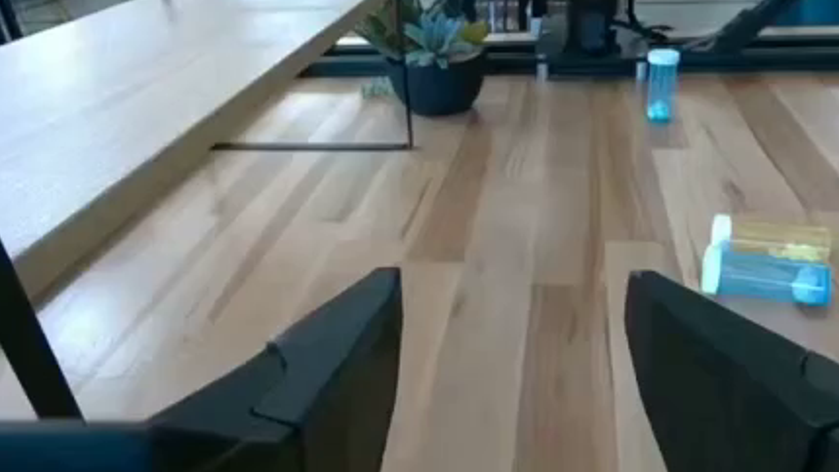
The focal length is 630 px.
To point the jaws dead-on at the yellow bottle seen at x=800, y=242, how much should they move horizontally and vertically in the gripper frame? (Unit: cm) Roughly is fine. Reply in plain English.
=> Go 19 cm right and 10 cm down.
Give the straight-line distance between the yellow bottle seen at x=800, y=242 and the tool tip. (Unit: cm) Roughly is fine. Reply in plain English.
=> 32 cm.
